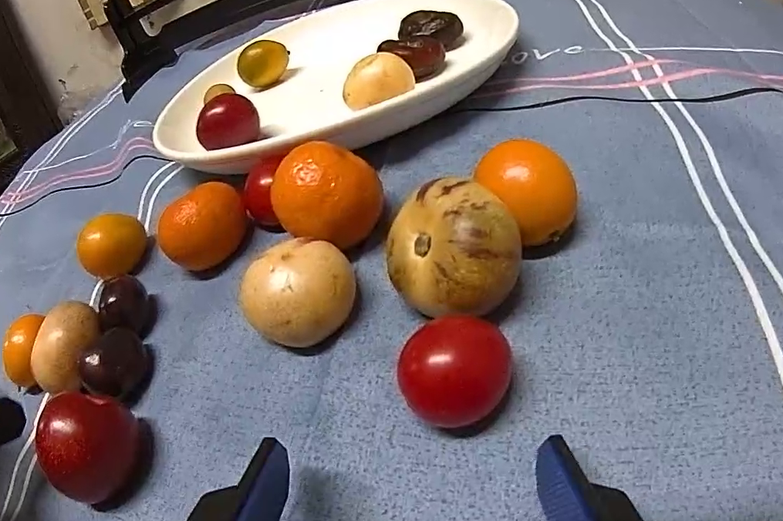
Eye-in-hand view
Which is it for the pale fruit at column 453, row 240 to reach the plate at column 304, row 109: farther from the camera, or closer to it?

farther

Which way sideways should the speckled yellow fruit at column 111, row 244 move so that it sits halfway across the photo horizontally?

right

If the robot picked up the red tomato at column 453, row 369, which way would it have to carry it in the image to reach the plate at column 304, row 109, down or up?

up

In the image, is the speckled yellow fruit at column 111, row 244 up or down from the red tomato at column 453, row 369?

up

